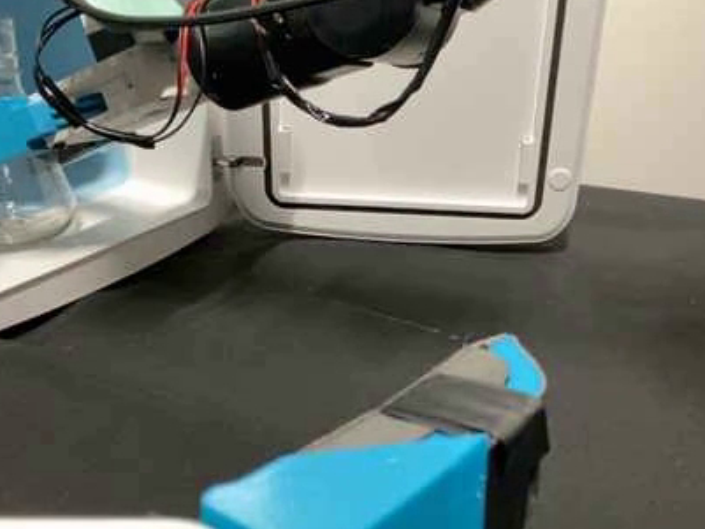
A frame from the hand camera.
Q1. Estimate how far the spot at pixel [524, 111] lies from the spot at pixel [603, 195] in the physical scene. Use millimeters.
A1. Taking depth into account, the spot at pixel [603, 195] and the spot at pixel [524, 111] are 175 millimeters apart.

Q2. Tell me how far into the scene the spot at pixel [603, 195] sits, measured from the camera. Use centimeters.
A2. From where the picture was taken, the spot at pixel [603, 195] is about 69.1 centimeters away.

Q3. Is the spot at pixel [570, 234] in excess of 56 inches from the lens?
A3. No

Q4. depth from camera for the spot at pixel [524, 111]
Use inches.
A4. The z-distance from the camera to the spot at pixel [524, 111] is 21.9 inches.

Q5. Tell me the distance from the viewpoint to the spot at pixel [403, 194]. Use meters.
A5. The spot at pixel [403, 194] appears at a camera distance of 0.585 meters.

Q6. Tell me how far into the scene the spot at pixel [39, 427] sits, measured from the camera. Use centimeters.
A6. The z-distance from the camera to the spot at pixel [39, 427] is 32.8 centimeters.

